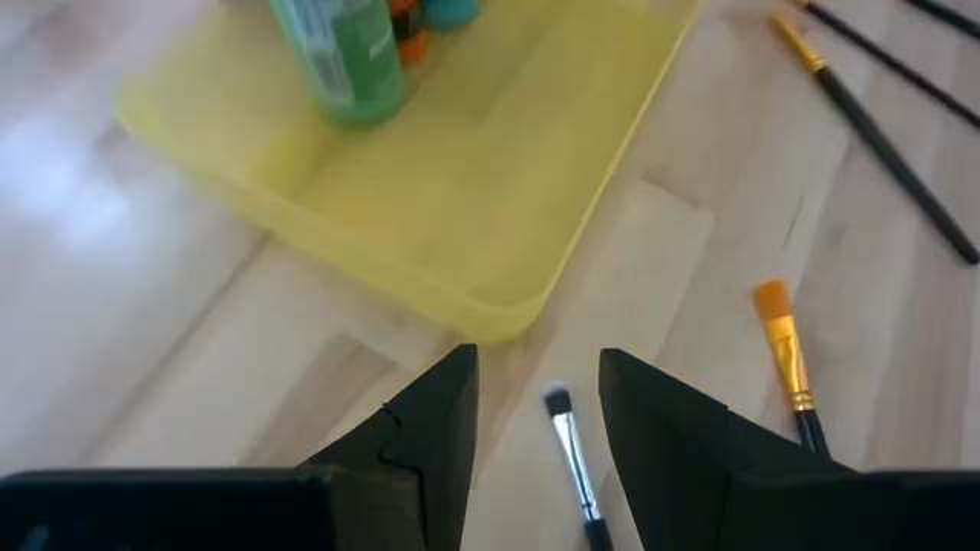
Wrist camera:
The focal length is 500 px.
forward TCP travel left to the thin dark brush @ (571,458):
0.06 m
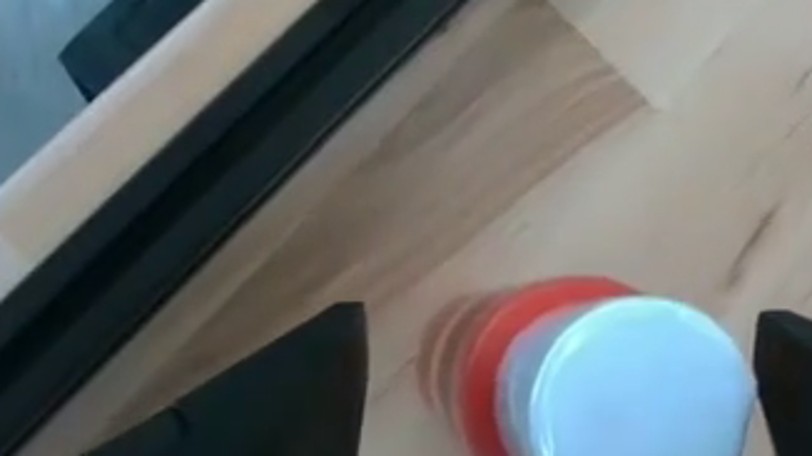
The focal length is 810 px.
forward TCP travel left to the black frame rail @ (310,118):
0.07 m
